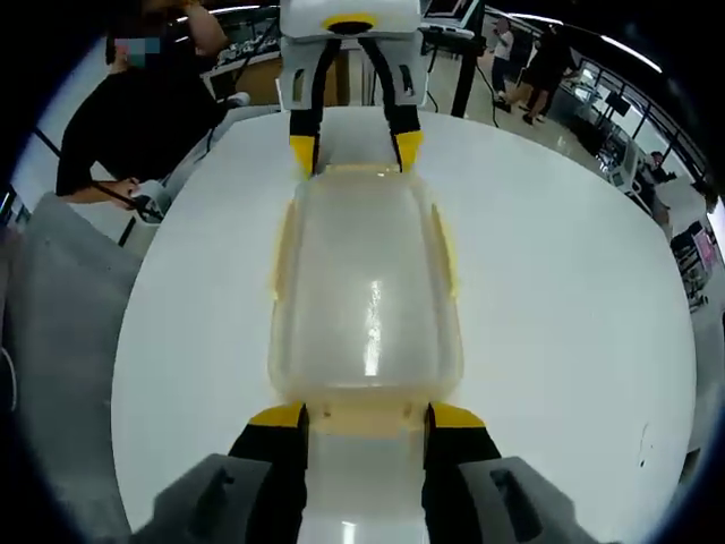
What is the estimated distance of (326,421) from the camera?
107 mm

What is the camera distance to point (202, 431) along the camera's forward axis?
109mm

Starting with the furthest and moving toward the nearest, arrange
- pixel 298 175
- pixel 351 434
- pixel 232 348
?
pixel 298 175 > pixel 232 348 > pixel 351 434

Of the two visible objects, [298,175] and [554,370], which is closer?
[554,370]

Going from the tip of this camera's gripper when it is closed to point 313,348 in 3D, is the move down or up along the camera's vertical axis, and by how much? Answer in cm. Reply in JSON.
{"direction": "up", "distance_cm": 2.2}

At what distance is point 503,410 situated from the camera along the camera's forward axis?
11.8 centimetres

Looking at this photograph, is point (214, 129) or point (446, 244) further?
point (214, 129)

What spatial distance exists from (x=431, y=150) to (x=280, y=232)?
0.607 ft

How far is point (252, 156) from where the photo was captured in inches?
8.79

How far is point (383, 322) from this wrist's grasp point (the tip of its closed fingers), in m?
0.038

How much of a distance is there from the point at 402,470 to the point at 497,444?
0.062 meters

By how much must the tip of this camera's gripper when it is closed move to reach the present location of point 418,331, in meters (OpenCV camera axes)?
(0.021, -0.031, 0.010)

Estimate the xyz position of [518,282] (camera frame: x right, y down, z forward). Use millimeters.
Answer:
(117, -5, 155)

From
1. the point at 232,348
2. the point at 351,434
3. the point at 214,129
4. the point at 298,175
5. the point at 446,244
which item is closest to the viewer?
the point at 351,434

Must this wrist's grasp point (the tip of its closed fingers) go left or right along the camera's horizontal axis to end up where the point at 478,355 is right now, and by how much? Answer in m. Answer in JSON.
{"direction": "right", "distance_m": 0.060}

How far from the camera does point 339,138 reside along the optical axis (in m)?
0.232

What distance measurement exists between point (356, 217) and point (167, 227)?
204mm

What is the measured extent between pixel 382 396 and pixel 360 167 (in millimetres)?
185

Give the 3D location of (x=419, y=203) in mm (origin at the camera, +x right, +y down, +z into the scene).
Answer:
(45, -71, 184)

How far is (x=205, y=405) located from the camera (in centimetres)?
11.7

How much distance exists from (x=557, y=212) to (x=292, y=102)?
0.935 feet

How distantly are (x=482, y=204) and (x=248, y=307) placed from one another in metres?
0.210

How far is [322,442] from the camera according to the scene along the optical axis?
4.35 inches

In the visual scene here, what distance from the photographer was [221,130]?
558mm

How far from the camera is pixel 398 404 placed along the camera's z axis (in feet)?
0.360

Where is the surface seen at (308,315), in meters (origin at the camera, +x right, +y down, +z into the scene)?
(-0.034, 0.016, 0.141)

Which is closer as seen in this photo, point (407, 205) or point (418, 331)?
point (418, 331)
